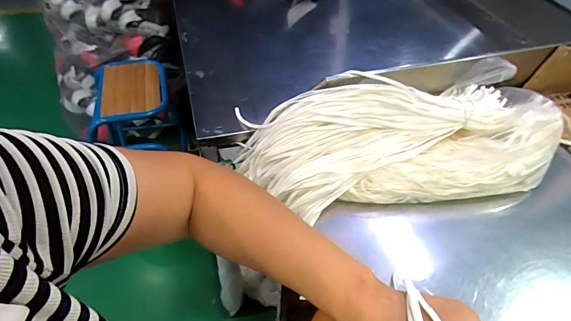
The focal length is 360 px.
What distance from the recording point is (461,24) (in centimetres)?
127.6

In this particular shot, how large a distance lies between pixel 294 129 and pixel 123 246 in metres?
0.285

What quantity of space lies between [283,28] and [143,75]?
0.563 m

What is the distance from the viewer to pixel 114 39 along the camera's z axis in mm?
1486

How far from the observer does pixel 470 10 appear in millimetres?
1236

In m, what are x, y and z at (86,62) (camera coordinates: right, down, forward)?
(-0.796, -0.393, 1.463)

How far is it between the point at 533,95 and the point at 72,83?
1.563 metres

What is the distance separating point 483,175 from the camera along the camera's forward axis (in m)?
0.531

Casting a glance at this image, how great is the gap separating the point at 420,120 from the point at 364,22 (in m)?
0.702

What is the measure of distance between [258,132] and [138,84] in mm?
912

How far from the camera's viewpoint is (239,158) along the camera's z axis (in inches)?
23.98

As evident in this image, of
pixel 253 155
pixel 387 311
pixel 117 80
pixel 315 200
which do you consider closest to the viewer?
pixel 387 311

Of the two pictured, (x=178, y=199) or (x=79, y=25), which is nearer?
(x=178, y=199)

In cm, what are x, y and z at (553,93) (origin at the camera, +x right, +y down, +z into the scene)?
(55.3, -13.9, 74.9)

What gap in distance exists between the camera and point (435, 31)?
1274 mm

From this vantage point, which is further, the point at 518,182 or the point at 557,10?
the point at 557,10

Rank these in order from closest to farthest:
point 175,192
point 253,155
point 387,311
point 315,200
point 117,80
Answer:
point 387,311 < point 175,192 < point 315,200 < point 253,155 < point 117,80

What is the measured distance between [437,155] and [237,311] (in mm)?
849

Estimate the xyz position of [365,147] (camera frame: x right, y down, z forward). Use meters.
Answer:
(0.118, -0.019, 0.534)

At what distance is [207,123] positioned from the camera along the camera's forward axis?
0.641 m

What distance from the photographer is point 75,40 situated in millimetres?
1528

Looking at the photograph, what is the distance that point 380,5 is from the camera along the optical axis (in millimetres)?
1136

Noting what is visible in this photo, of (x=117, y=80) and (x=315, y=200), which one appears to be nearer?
(x=315, y=200)
